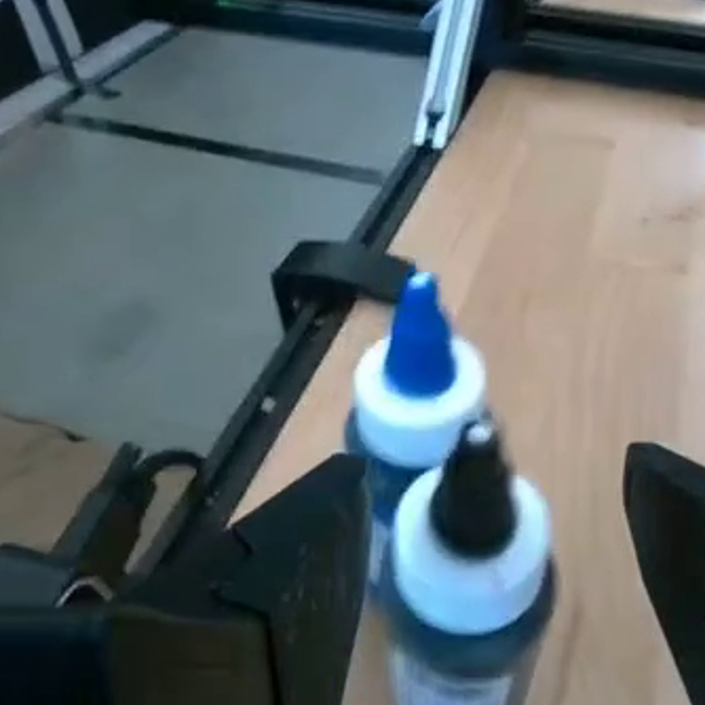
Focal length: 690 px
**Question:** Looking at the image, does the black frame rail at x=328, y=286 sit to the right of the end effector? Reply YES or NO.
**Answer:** NO.

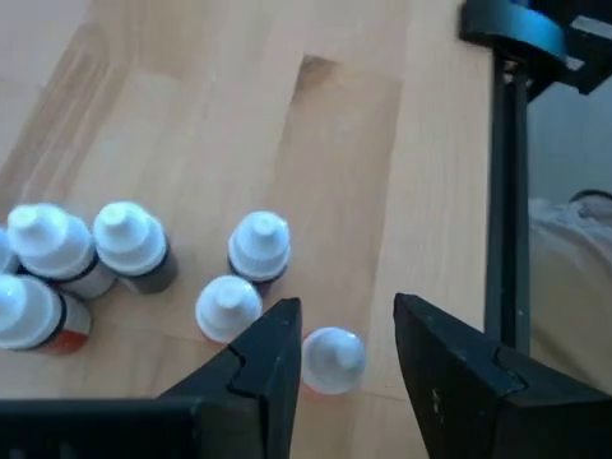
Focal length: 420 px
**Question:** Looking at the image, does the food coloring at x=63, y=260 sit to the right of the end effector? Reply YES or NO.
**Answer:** NO.

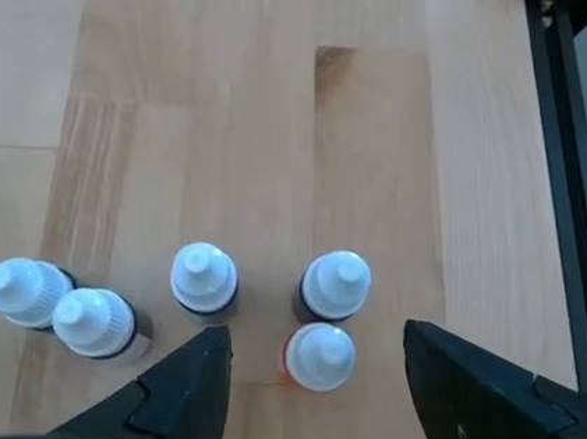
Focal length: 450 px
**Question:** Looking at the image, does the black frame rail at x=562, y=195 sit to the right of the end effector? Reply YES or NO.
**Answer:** YES.

